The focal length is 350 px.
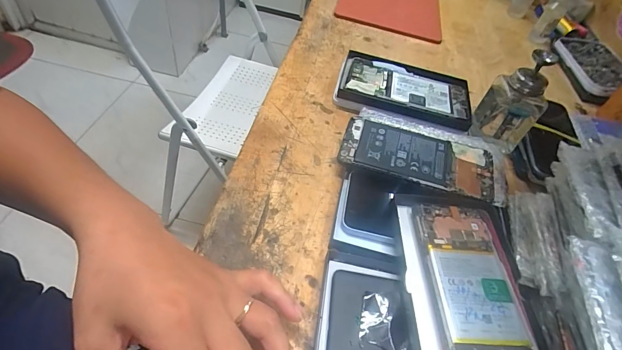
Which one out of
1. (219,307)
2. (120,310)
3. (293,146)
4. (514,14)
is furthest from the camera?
(514,14)

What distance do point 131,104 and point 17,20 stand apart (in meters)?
0.59

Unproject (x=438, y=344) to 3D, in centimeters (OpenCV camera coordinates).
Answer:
(9.3, 12.4, 25.2)

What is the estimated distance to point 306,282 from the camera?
29.6 cm

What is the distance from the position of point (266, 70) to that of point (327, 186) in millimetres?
692

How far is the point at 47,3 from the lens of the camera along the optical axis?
1.43 metres

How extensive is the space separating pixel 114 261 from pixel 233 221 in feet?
0.39

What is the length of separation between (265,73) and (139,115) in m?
0.81

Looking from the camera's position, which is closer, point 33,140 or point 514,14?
point 33,140

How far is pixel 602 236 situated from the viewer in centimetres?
23.2

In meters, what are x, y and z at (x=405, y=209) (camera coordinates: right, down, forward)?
(0.092, 0.033, 0.336)

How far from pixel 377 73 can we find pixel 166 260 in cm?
35.9

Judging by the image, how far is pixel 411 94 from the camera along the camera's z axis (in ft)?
1.46

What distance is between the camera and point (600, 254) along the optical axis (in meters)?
0.23

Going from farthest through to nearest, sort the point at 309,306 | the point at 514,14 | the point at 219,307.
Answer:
the point at 514,14
the point at 309,306
the point at 219,307

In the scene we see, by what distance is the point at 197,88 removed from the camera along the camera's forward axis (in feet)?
5.13

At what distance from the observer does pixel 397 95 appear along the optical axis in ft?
1.46

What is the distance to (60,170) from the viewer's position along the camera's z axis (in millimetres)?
272

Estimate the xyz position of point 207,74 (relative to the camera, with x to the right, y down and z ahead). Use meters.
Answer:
(-0.488, -0.471, 1.625)

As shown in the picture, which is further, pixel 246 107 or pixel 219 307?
pixel 246 107

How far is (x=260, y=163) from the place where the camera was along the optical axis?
0.37 m

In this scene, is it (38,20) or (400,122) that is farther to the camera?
(38,20)

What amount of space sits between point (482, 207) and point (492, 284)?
8.4 cm
